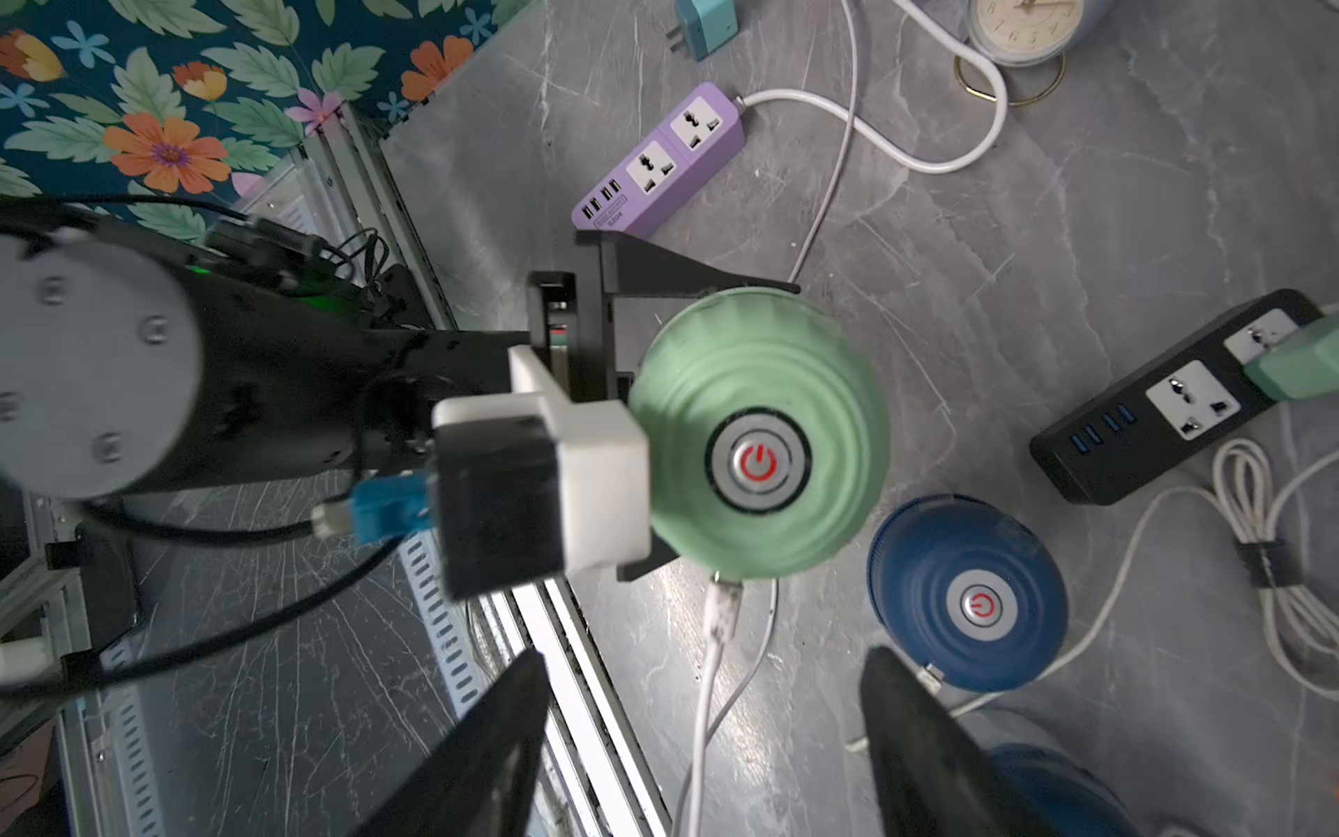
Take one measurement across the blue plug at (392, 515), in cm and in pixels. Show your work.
Actual span ≈ 1.3 cm
Edge pixels: (386, 477), (396, 538)
Span in pixels = sqrt((396 - 386)^2 + (538 - 477)^2) = 62 px
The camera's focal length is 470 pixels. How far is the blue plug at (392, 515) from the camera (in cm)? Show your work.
Distance from the camera = focal length * actual span / span in pixels = 470 * 1.3 / 62 = 9.9 cm
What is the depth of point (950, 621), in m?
0.219
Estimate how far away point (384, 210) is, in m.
0.505
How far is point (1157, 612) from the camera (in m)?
0.290
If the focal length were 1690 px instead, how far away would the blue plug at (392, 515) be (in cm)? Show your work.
Distance from the camera = focal length * actual span / span in pixels = 1690 * 1.3 / 62 = 35.4 cm
